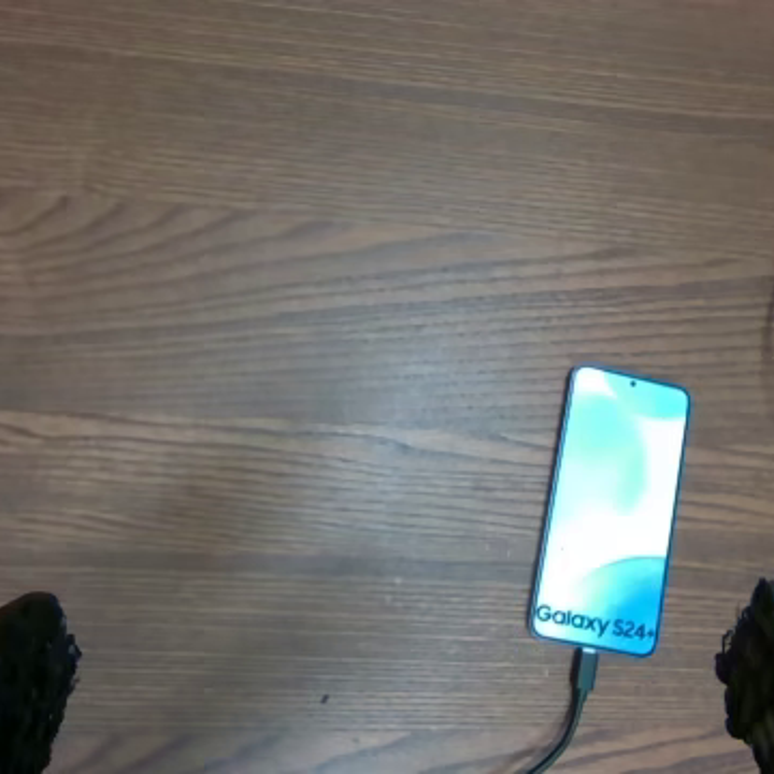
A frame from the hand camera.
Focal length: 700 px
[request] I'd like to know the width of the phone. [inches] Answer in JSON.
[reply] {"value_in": 2.9}
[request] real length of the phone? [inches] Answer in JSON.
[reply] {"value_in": 6.1}
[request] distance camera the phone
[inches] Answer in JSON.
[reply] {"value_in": 16.1}
